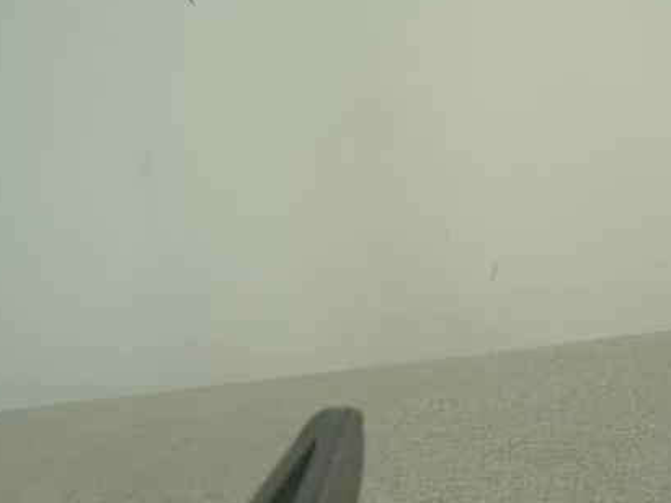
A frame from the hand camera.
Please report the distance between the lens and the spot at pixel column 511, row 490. Approximately 31.8 centimetres.
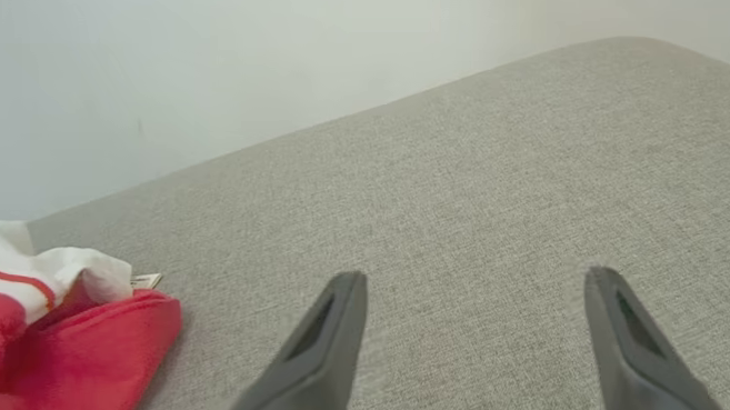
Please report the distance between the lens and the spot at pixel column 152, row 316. Approximately 24.5 centimetres.
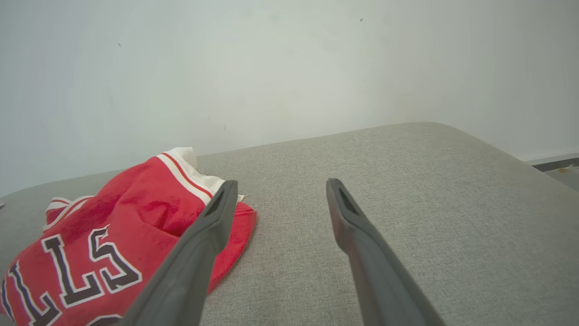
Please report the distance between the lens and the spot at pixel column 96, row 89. Approximately 54.5 centimetres.
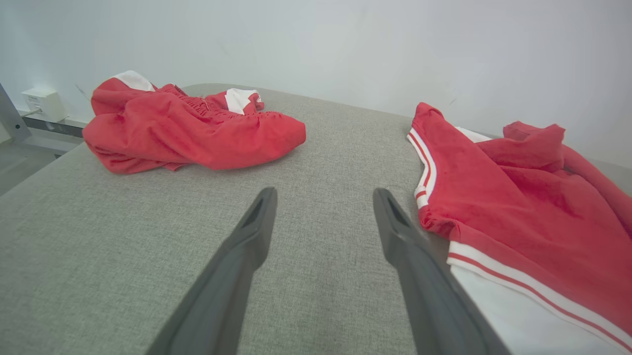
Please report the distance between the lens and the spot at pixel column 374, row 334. Approximately 15.3 centimetres.
